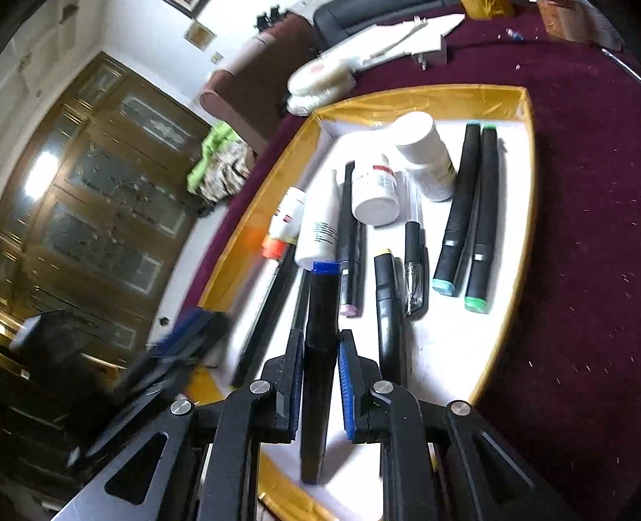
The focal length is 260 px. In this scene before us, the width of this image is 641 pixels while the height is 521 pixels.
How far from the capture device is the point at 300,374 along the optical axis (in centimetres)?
9.2

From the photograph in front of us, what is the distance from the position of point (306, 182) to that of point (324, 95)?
0.18m

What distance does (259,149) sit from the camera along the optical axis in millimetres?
1346

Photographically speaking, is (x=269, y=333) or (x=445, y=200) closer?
(x=445, y=200)

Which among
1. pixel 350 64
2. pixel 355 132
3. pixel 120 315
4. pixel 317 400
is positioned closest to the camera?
pixel 317 400

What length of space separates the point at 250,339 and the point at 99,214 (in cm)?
297.0

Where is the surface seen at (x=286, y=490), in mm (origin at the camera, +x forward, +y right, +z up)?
(115, -21, -146)

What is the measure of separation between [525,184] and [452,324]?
4.03 inches

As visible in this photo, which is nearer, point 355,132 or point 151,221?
point 355,132

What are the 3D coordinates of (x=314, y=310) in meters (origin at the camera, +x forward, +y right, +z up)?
(0.105, -0.003, -0.021)

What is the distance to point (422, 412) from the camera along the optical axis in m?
0.07

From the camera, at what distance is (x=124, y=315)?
2.27m

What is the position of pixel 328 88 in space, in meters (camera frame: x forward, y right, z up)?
(0.325, 0.013, 0.259)

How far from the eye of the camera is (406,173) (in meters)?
0.19

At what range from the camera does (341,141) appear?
0.26 meters

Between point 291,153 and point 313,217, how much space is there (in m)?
0.10

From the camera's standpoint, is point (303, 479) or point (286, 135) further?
point (286, 135)

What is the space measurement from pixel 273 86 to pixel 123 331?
289.0cm

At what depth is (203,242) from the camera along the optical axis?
2.36 meters

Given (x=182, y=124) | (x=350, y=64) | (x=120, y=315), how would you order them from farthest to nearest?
(x=182, y=124) → (x=120, y=315) → (x=350, y=64)

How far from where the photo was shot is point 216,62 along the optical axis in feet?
5.92

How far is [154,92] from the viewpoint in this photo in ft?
7.04

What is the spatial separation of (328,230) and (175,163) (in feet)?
10.37
